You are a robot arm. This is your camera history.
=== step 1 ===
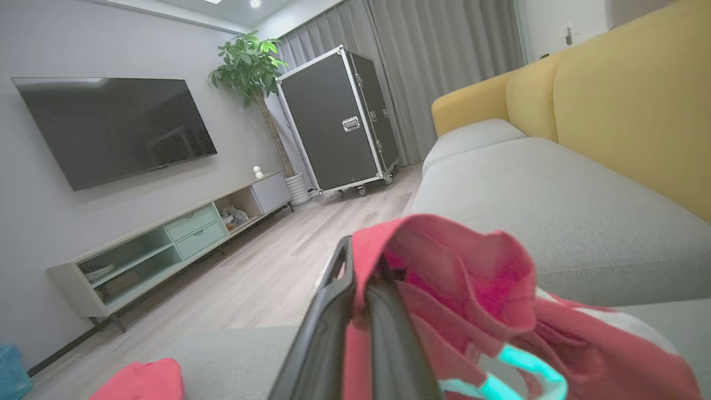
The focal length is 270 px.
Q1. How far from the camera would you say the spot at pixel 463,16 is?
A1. 2.77m

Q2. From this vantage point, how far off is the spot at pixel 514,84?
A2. 1.83m

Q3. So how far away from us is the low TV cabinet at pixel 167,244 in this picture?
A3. 1.89m

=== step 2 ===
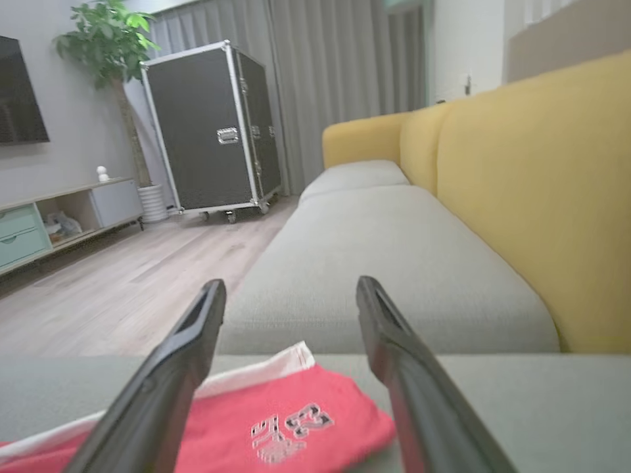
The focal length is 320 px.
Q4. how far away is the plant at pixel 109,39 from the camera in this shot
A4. 2.58m

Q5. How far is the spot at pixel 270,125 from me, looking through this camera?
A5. 3.14m

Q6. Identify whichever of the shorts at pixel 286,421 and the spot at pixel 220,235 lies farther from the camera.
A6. the spot at pixel 220,235

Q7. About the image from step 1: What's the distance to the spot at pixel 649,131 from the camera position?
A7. 0.55m

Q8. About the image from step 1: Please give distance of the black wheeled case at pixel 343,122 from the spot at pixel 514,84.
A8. 1.34m

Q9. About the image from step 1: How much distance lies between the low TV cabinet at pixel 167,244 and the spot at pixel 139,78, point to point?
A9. 1.37m

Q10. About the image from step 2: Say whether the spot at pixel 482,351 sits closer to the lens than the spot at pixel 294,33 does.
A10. yes

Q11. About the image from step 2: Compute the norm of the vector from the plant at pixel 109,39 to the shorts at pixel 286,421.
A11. 3.35m

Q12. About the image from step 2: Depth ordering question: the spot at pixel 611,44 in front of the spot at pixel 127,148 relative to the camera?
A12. yes

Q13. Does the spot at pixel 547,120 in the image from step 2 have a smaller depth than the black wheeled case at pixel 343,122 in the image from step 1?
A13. yes

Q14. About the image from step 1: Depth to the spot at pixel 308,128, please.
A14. 2.59m

